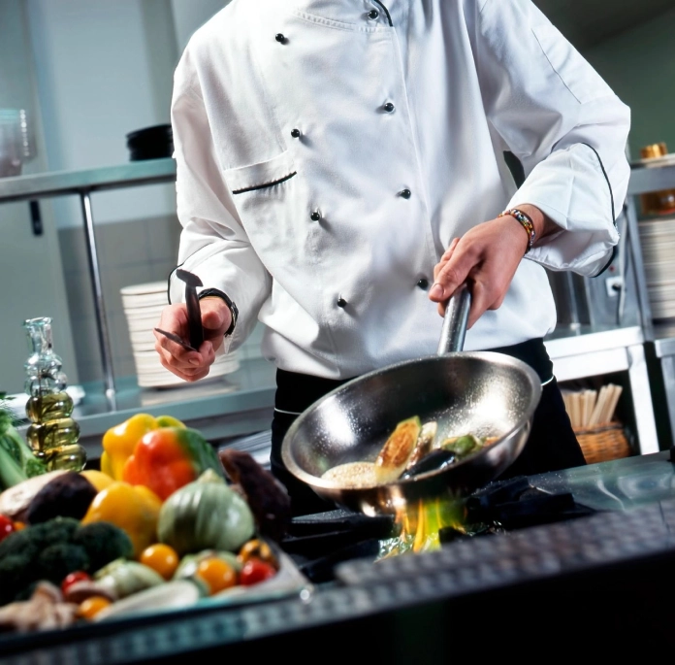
### What's the camera depth reading for the orange bell pepper near (170, 460) in feet?
4.5 ft

### How far from the camera would you say the stainless steel wok is in feet?
5.2 ft

### What is the depth separation between pixel (117, 538) and pixel (502, 372), the farther of the two in feet?
0.9 ft

### Compute the norm of the vector from the orange bell pepper near (170, 460) to the stainless steel wok near (425, 397). I need it in feet.
1.2 ft

